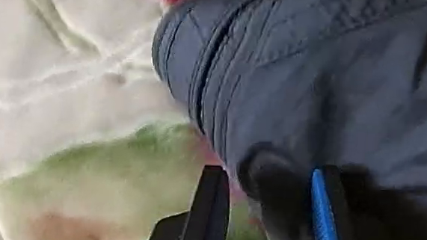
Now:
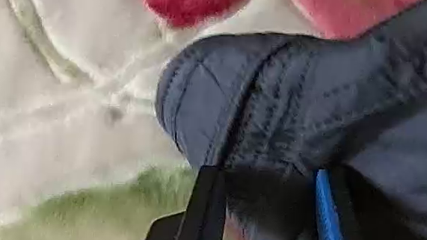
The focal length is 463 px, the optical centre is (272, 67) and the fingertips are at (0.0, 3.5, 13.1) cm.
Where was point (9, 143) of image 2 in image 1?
[21, 107]
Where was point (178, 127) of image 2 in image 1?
[168, 69]
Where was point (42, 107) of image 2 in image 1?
[52, 75]
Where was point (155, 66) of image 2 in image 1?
[153, 31]
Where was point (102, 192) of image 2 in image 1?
[103, 145]
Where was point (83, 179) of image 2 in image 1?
[87, 134]
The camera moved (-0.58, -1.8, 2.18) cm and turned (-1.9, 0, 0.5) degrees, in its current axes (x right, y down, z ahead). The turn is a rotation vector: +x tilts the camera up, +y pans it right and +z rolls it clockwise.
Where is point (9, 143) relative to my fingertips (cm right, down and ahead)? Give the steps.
Same point in image 1: (21, 107)
Lens distortion: too large to triangulate
Depth by eye ≈ 16.2 cm
Right of the camera ≈ -10.5 cm
Down from the camera ≈ 3.0 cm
Offset = (right, down, depth) − fingertips = (-10.5, 3.0, 16.2) − (0.0, 3.5, 13.1) = (-10.5, -0.5, 3.1) cm
Between the fingers? no
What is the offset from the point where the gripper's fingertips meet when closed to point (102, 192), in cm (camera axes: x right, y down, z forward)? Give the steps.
Same point in image 1: (103, 145)
Lens distortion: too large to triangulate
Depth by eye ≈ 14.9 cm
Right of the camera ≈ -5.9 cm
Down from the camera ≈ 4.3 cm
Offset = (right, down, depth) − fingertips = (-5.9, 4.3, 14.9) − (0.0, 3.5, 13.1) = (-5.9, 0.8, 1.8) cm
Between the fingers? no
